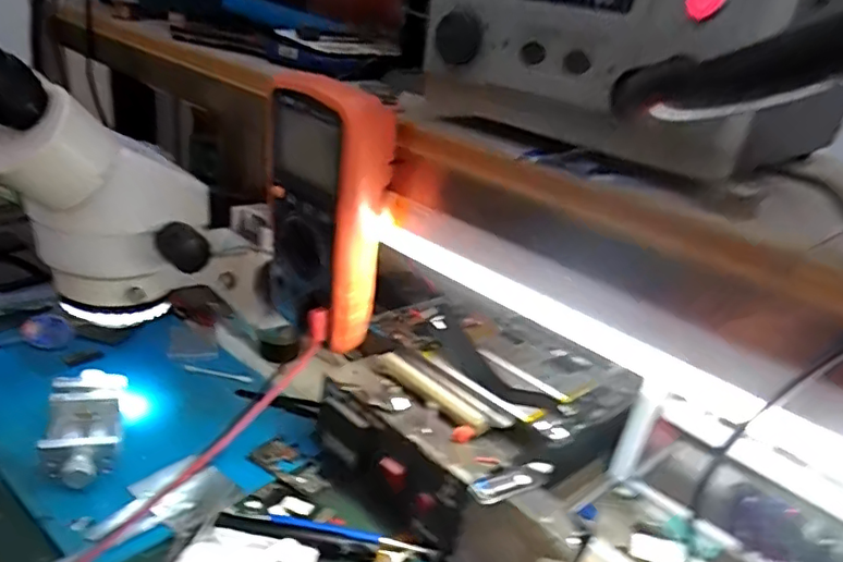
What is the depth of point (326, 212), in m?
0.420
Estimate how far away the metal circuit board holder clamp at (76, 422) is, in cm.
54.4
